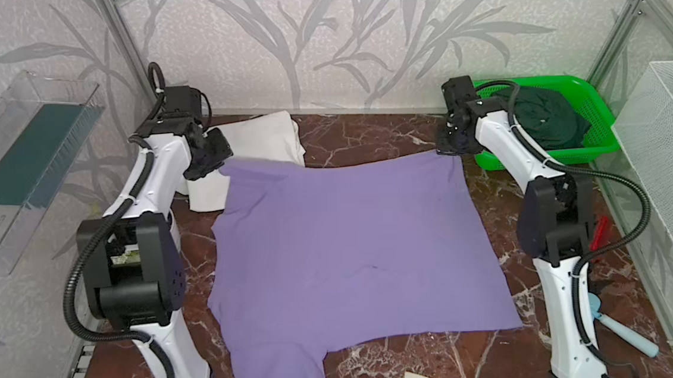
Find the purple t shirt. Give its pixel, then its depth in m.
(304, 268), 0.923 m
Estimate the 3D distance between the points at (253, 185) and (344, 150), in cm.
25.9
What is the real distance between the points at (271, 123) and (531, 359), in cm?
81.1
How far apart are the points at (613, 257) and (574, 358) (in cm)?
40.4
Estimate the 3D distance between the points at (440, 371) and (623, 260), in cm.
48.4
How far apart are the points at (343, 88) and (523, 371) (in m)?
0.795
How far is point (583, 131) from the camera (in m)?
1.158
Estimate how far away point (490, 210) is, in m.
1.037
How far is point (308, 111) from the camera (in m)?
1.273
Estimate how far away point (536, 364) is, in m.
0.820
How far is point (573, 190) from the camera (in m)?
0.660
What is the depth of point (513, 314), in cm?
88.7
